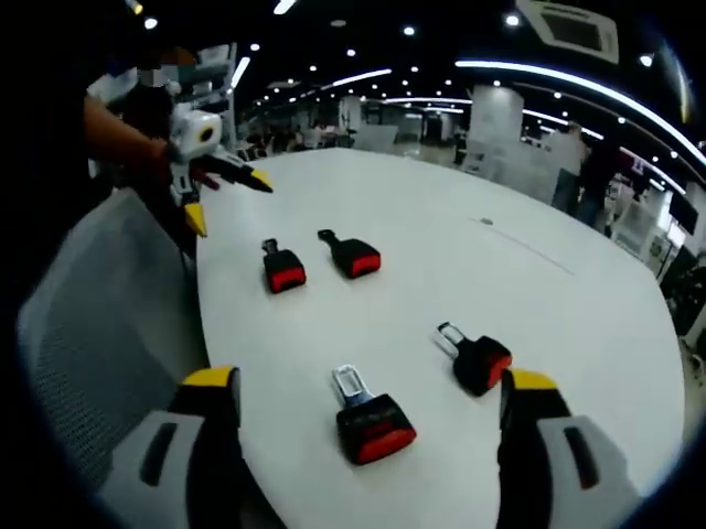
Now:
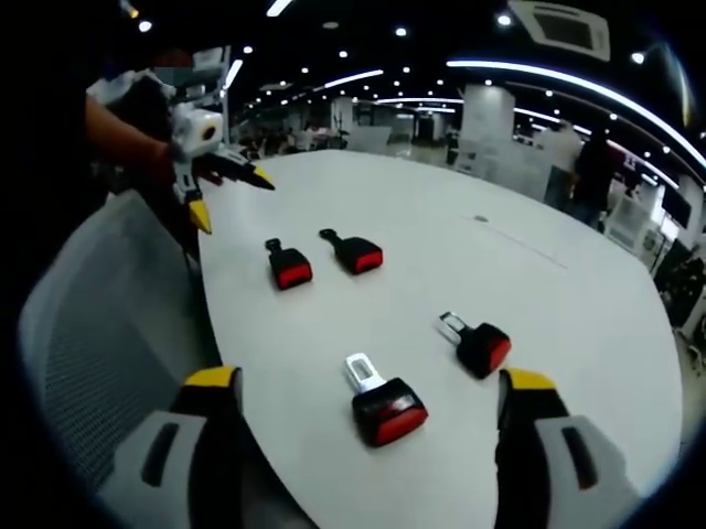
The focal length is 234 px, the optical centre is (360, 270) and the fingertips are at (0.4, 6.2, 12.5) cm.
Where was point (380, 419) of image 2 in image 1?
[364, 436]
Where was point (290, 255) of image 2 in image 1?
[285, 256]
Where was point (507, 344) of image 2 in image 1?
[508, 360]
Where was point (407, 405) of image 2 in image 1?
[394, 424]
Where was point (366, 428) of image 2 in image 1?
[350, 444]
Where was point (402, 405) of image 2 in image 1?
[388, 423]
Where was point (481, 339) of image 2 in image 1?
[480, 354]
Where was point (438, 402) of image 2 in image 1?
[430, 421]
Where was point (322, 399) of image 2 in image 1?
[309, 410]
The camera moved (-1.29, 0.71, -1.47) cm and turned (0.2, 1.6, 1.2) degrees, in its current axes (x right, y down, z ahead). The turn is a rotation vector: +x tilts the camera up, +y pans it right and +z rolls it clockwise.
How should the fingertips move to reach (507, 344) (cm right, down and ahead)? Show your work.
Same point in image 1: (508, 360)
Lens distortion: too large to triangulate
Depth ~ 19.2 cm
Right of the camera ~ 14.8 cm
Down from the camera ~ 7.4 cm
From the fingertips = (right, down, depth) - fingertips = (14.8, 7.4, 19.2) - (0.4, 6.2, 12.5) = (14.4, 1.2, 6.7) cm
Would closing now pinch that exact spot? no
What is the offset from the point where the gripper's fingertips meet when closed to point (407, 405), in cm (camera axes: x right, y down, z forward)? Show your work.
Same point in image 1: (394, 424)
Lens distortion: too large to triangulate
Depth ~ 15.1 cm
Right of the camera ~ 3.5 cm
Down from the camera ~ 10.1 cm
From the fingertips = (right, down, depth) - fingertips = (3.5, 10.1, 15.1) - (0.4, 6.2, 12.5) = (3.1, 3.9, 2.6) cm
Would closing now pinch that exact spot? no
